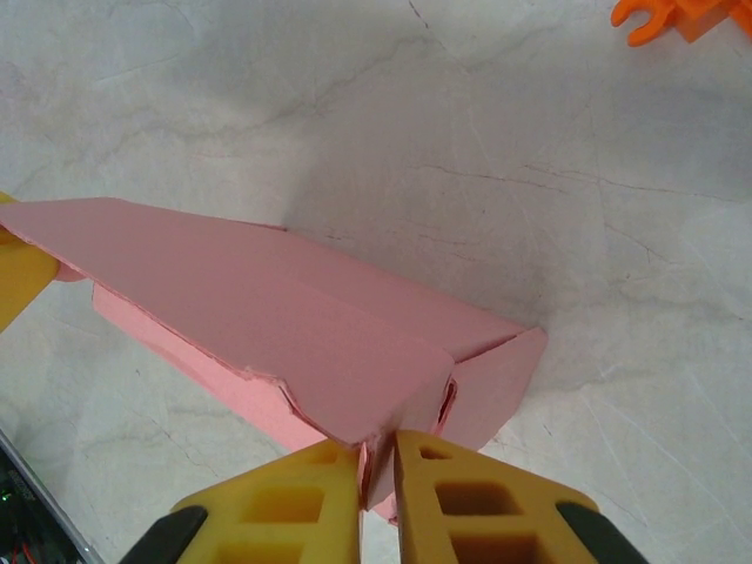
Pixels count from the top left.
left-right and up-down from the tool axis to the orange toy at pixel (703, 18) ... 10.5 cm to the right, 8.4 cm up
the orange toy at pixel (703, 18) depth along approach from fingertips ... 10.2 cm
